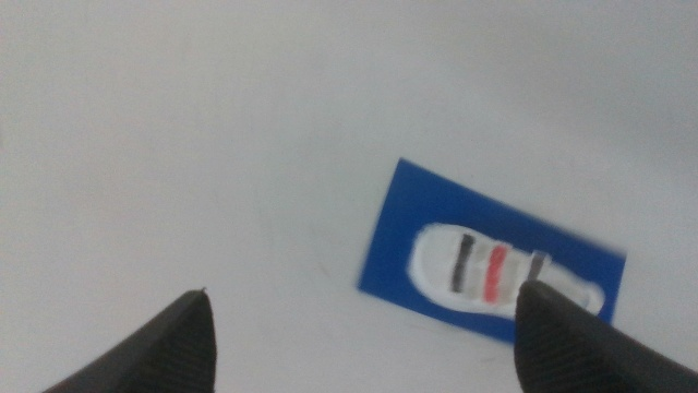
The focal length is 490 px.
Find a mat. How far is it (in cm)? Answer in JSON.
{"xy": [411, 235], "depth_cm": 34.9}
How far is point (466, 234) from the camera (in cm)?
34.4
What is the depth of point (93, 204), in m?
0.32
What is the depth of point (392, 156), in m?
0.36
